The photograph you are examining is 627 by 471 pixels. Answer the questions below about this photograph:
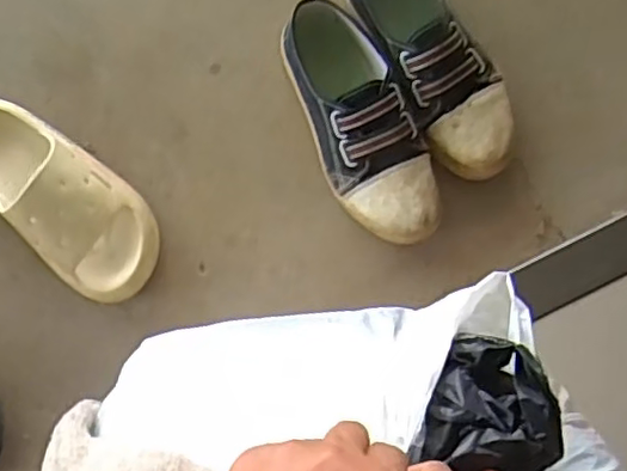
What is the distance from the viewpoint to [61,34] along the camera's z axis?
738mm

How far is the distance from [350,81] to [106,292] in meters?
0.301

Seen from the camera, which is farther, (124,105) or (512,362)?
(124,105)

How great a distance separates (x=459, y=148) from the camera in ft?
2.243

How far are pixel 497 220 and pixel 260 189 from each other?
0.753ft

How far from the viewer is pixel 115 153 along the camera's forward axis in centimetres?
72.4

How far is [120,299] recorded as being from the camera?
0.688 m

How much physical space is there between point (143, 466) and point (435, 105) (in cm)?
43.3

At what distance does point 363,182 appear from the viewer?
0.674m

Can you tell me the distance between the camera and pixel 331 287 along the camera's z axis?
701mm

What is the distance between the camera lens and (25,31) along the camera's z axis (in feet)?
2.408

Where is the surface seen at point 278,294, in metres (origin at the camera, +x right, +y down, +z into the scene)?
(-0.033, 0.057, 0.705)

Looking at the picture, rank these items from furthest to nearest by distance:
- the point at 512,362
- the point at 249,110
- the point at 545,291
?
the point at 249,110, the point at 545,291, the point at 512,362

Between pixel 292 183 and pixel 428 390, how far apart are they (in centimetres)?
35.0

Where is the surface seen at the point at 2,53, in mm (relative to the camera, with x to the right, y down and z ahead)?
(-310, -182, 731)

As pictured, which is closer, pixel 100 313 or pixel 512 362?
pixel 512 362

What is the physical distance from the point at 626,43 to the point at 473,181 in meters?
0.203

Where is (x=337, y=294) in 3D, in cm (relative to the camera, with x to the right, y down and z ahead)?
(2.3, 5.6, 70.0)

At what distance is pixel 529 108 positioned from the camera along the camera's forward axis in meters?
0.726

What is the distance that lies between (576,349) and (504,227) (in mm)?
130

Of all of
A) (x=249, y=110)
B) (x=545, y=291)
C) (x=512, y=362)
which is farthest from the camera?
(x=249, y=110)

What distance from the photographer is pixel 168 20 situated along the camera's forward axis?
0.742 metres
